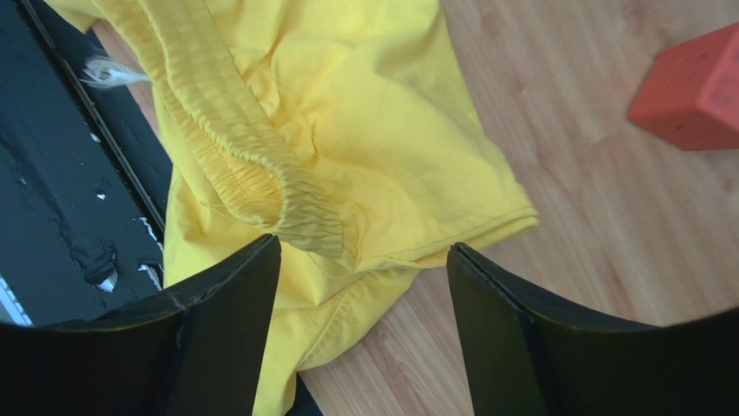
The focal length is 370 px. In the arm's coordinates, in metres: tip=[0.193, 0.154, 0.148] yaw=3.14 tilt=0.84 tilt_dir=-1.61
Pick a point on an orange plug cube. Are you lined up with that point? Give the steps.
Orange plug cube: at (683, 110)
Going straight down, the gripper lands at: (359, 230)
Gap right in the image ≈ 0.207 m
Gap up in the image ≈ 0.072 m
Image right, in the arm's axes = (cos(yaw), sin(yaw)) = (cos(3.14), sin(3.14)) = (-1.000, 0.002)
Image up, in the arm's axes = (-sin(yaw), cos(yaw)) = (-0.002, -1.000)
Move = gap right × image right + gap up × image up = 0.207 × (-1.000, 0.002) + 0.072 × (-0.002, -1.000) = (-0.207, -0.072) m
New position = tip + move = (0.193, 0.154) + (-0.207, -0.072) = (-0.014, 0.082) m
Length of the move = √((-0.207)² + (-0.072)²) = 0.219 m
Lined up (within 0.02 m)? 0.219 ≥ 0.02, so no
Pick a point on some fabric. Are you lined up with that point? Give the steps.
Fabric: at (335, 155)
Going straight down, the gripper lands at: (359, 230)
Gap right in the image ≈ -0.015 m
Gap up in the image ≈ 0.046 m
Image right, in the arm's axes = (cos(yaw), sin(yaw)) = (cos(3.14), sin(3.14)) = (-1.000, 0.002)
Image up, in the arm's axes = (-sin(yaw), cos(yaw)) = (-0.002, -1.000)
Move = gap right × image right + gap up × image up = -0.015 × (-1.000, 0.002) + 0.046 × (-0.002, -1.000) = (0.015, -0.046) m
New position = tip + move = (0.193, 0.154) + (0.015, -0.046) = (0.208, 0.108) m
Length of the move = √(0.015² + (-0.046)²) = 0.048 m
Lined up (within 0.02 m)? 0.048 ≥ 0.02, so no
